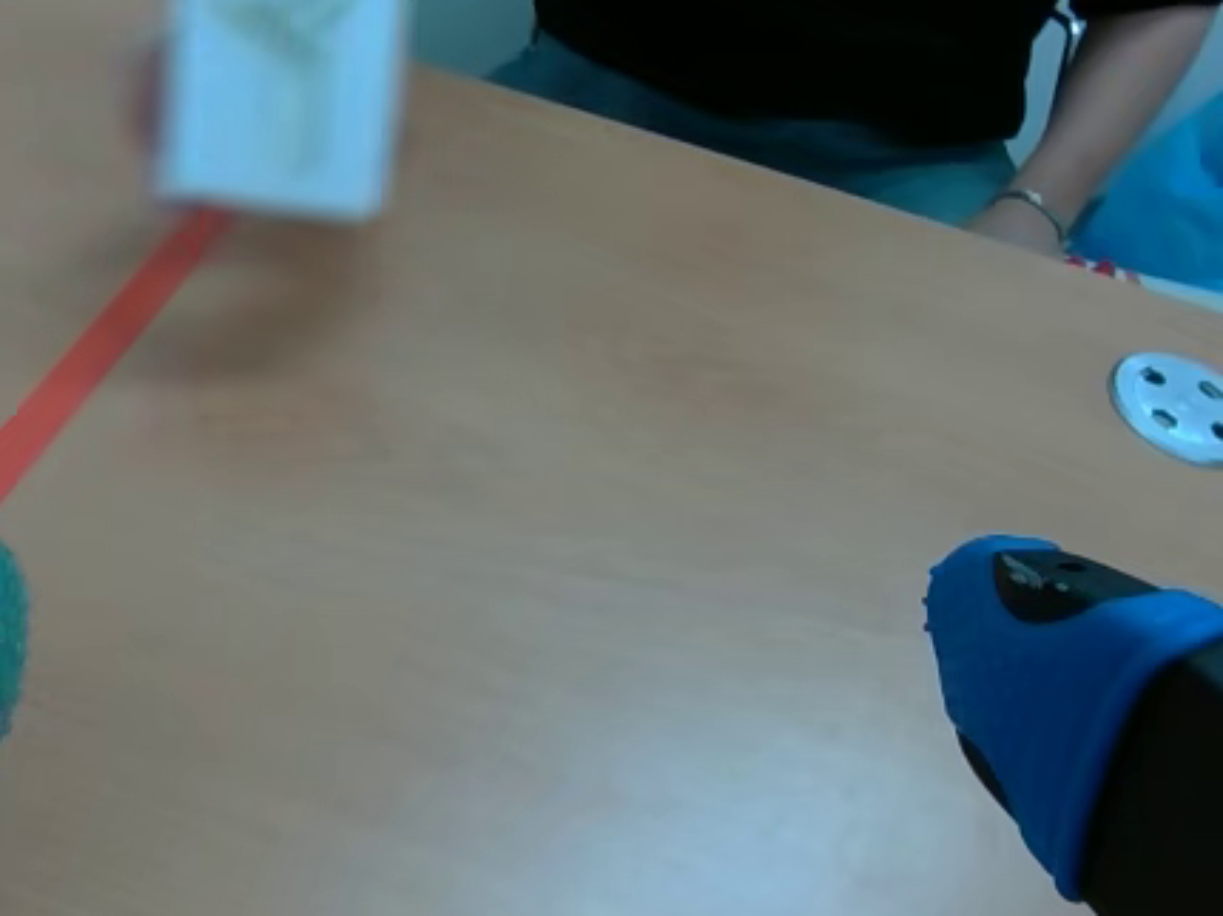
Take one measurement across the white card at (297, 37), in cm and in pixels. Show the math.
Physical span ≈ 7.3 cm
Endpoints: (175, 27), (402, 46)
Span in the image = sqrt((402 - 175)^2 + (46 - 27)^2) = 228 px
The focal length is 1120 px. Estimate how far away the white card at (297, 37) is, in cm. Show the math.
Distance from the camera = focal length * physical span / span in the image = 1120 * 7.3 / 228 = 35.9 cm
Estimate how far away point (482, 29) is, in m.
1.10
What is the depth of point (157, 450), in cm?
42.3
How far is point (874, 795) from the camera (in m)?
0.39
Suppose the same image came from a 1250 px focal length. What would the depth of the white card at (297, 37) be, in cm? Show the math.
Distance from the camera = focal length * physical span / span in the image = 1250 * 7.3 / 228 = 40.0 cm
